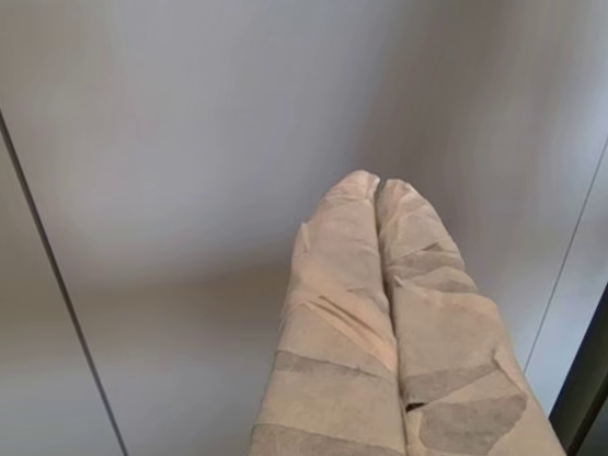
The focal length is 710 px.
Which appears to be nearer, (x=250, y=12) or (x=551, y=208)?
(x=250, y=12)

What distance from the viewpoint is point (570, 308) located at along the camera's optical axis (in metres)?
0.764

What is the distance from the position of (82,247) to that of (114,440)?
0.266 metres

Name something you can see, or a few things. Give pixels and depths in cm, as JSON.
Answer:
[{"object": "cabinet door", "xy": [266, 3], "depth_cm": 42.5}]

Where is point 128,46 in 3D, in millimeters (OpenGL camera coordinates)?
(-102, 105, -419)

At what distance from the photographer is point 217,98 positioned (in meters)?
0.461

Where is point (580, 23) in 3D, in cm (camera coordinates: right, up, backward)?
(19.3, 14.3, -50.2)

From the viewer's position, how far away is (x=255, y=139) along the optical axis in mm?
492

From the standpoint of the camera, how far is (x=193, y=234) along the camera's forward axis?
536 mm

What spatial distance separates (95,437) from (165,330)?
161 millimetres

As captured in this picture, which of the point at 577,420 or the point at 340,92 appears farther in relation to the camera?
the point at 577,420

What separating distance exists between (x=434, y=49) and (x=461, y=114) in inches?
2.62

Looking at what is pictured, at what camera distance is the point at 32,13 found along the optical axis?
0.390 m

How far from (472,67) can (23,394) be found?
1.474ft

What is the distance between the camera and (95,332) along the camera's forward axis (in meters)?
0.580

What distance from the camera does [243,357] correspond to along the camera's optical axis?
2.160 ft

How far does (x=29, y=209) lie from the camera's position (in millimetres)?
476

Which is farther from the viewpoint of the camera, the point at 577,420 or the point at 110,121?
the point at 577,420
